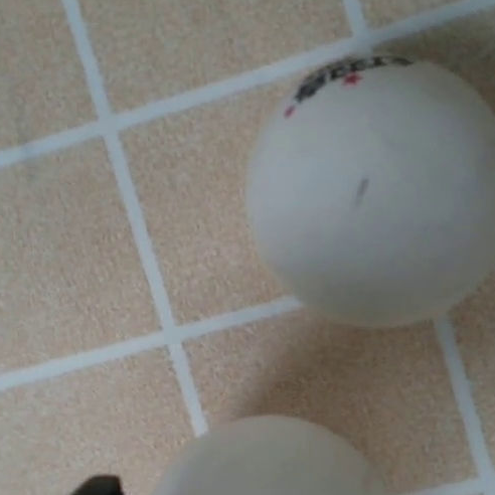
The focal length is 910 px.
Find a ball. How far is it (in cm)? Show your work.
Pixel: (382, 184)
Edges: (381, 56), (381, 326)
Apparent span = 326 - 56 = 270 px
Physical span: about 3.7 cm
Depth = focal length * physical span / apparent span = 910 * 3.7 / 270 = 12.5 cm
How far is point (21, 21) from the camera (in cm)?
16.4
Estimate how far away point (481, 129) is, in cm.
12.0
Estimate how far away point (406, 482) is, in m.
0.16
